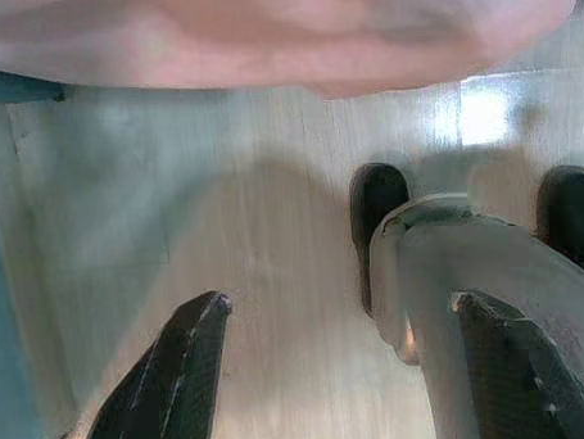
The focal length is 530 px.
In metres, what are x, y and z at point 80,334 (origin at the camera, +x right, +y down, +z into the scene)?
(-0.269, 0.146, 0.668)

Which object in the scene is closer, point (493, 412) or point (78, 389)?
point (493, 412)

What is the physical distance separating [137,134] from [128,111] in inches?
1.13

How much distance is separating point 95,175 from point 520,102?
51.0 centimetres

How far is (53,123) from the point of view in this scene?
2.080 feet

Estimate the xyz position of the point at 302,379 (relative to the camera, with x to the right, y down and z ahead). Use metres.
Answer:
(0.013, 0.202, 0.656)

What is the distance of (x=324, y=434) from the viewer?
66.5cm

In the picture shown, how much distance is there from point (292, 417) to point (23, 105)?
0.506m

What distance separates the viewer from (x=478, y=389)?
0.098 m

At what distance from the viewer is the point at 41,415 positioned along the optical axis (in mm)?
669

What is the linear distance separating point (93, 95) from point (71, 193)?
4.76 inches

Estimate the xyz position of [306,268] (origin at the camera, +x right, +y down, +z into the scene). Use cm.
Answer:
(1.8, 6.0, 63.5)

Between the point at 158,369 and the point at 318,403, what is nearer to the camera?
the point at 158,369

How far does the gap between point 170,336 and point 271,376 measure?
1.956ft

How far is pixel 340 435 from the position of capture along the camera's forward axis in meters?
0.664

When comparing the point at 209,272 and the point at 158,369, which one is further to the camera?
the point at 209,272

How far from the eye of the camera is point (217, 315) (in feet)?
0.346

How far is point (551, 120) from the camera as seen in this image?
0.594 metres

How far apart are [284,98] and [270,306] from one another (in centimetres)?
25.1

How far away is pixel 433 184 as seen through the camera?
614 mm

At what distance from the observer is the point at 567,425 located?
0.070 m
